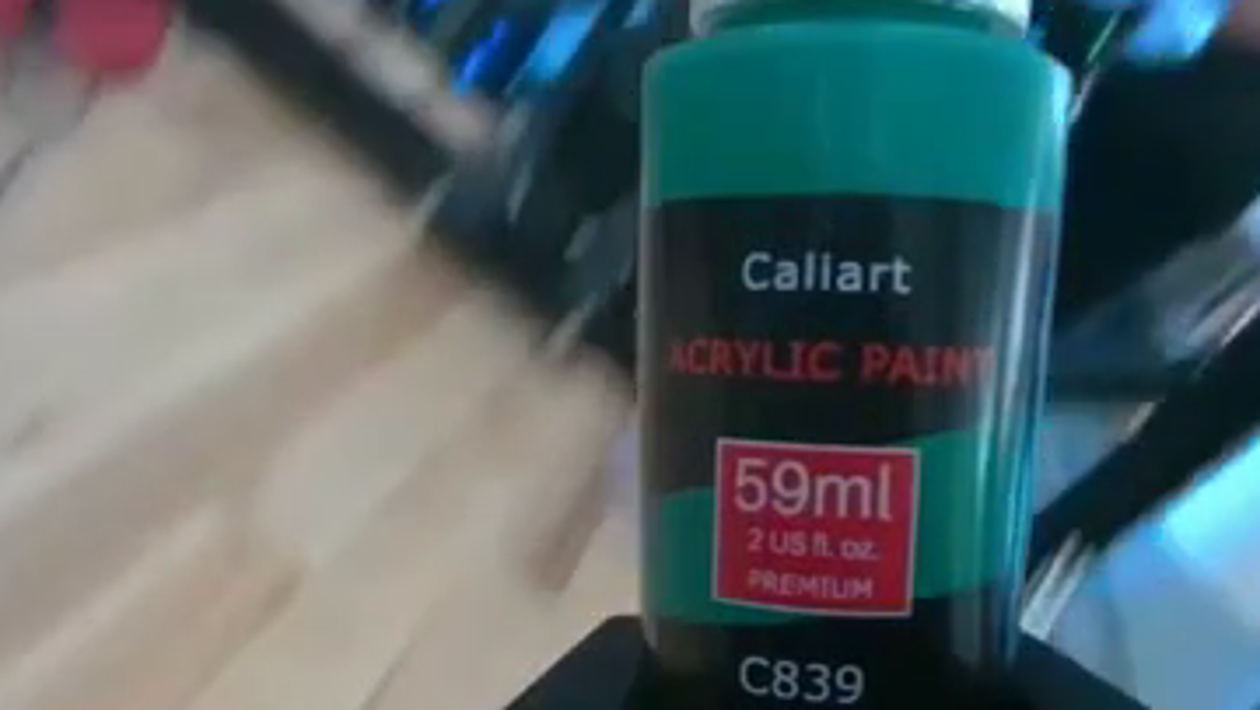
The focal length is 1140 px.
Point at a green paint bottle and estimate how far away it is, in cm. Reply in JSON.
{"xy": [855, 341], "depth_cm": 7.8}
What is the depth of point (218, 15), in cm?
64.3
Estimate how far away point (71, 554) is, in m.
0.36
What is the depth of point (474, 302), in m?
0.64
